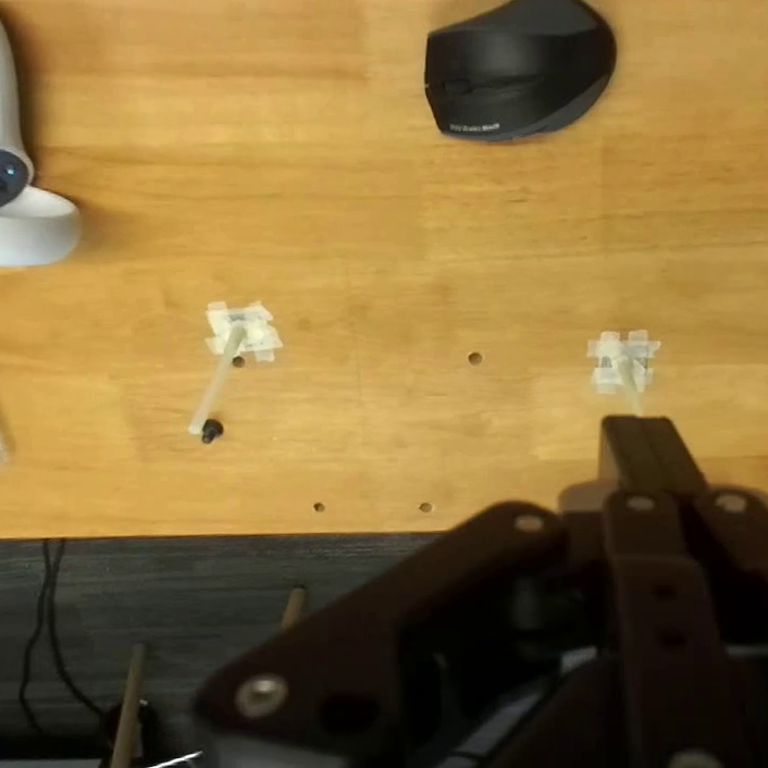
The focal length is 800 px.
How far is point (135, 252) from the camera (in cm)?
50.3
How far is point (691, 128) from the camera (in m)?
0.463
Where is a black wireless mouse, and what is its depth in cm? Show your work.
Pixel: (521, 62)
Edge pixels: (429, 106), (613, 33)
Apparent size = √((613 − 429)² + (106 − 33)²) = 198 px
Actual size ≈ 10.4 cm
Distance from the camera = focal length × actual size ÷ apparent size = 800 × 10.4 ÷ 198 = 42.0 cm
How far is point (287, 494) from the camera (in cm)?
59.9
